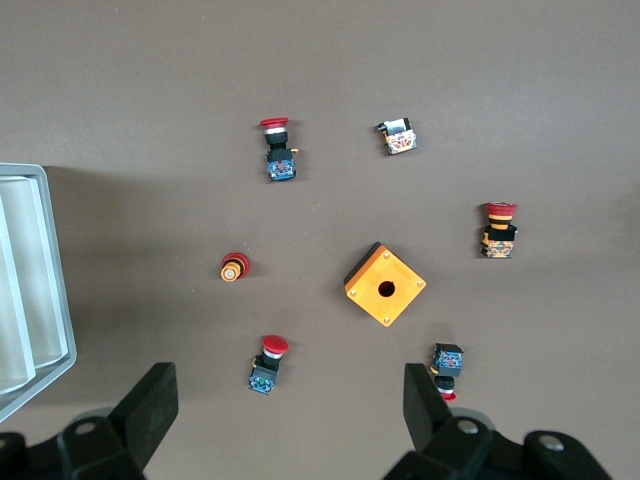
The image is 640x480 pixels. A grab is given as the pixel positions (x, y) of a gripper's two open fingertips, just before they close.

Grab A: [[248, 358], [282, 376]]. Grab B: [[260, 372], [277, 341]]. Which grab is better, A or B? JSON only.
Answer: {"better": "A", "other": "too_narrow"}

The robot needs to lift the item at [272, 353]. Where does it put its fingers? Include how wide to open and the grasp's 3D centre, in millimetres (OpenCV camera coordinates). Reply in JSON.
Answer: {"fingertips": [[248, 355], [286, 367]], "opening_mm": 58, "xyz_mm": [-81, 172, 567]}

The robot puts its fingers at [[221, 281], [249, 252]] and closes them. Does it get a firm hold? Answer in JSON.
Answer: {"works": true}

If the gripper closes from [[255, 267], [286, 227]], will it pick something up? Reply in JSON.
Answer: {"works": false, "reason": "misses"}

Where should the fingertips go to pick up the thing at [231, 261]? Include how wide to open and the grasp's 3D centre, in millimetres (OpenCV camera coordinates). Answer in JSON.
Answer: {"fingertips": [[231, 285], [239, 248]], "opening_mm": 54, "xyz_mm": [-119, 31, 528]}

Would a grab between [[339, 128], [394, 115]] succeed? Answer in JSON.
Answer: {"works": false, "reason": "slips"}

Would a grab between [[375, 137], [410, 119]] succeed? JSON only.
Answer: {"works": true}

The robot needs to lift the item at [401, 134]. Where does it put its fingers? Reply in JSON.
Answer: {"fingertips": [[375, 142], [417, 130]]}

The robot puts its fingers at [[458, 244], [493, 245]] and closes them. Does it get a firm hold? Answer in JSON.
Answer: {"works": false, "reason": "finger_hits_object"}

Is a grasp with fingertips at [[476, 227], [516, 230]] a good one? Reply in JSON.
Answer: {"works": true}

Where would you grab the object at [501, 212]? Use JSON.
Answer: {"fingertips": [[489, 260], [514, 201]]}

